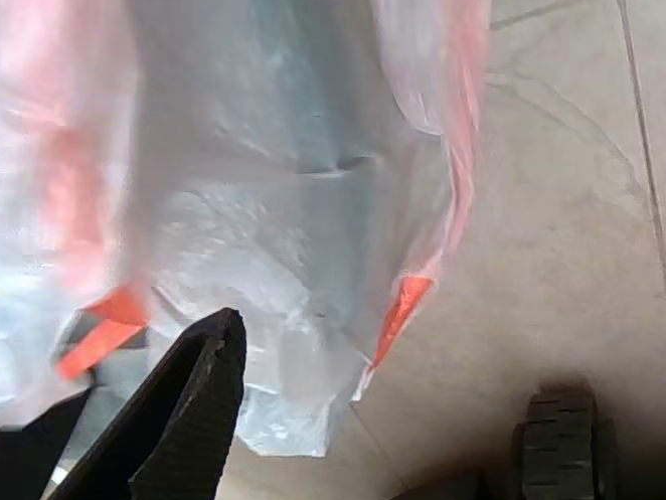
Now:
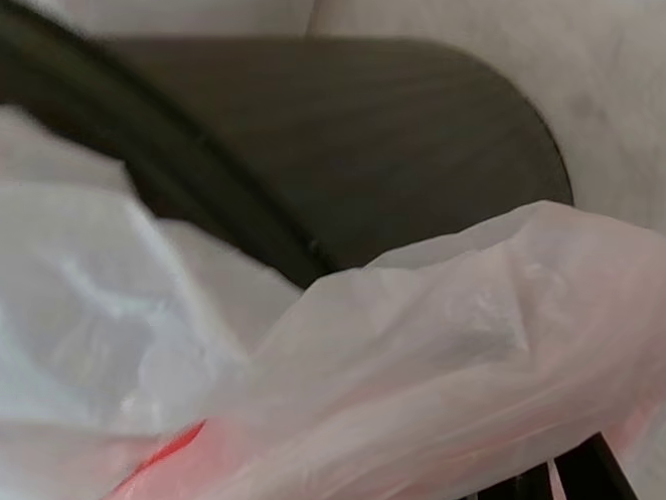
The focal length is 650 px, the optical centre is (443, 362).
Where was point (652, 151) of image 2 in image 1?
out of view
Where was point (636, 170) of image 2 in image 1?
out of view
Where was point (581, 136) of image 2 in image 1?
out of view
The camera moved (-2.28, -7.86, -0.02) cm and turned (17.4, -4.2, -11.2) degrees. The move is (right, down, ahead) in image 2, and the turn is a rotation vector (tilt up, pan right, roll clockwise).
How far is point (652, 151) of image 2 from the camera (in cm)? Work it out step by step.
Match in image 1: out of view, so can't triangulate
Depth ≈ 33.6 cm
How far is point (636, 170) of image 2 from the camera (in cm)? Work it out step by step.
Match in image 1: out of view, so can't triangulate
Depth ≈ 34.2 cm
